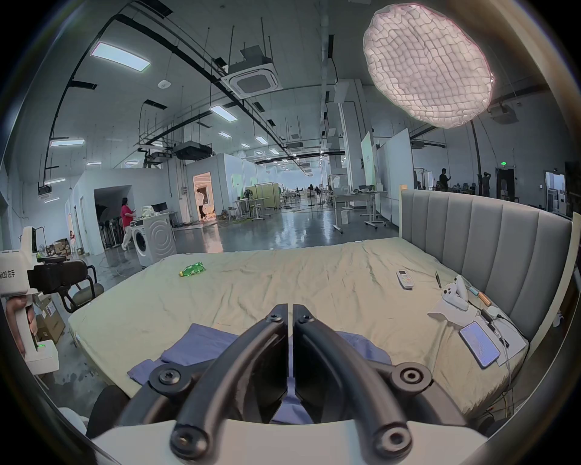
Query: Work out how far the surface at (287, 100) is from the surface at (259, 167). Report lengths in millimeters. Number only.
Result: 3381
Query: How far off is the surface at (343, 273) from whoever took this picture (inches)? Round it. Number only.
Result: 31
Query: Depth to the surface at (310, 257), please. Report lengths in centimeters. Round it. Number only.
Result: 103
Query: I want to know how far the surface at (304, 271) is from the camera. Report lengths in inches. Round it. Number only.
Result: 33
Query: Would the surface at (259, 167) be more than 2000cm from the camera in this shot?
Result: No.
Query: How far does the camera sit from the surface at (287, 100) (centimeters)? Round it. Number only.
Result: 594
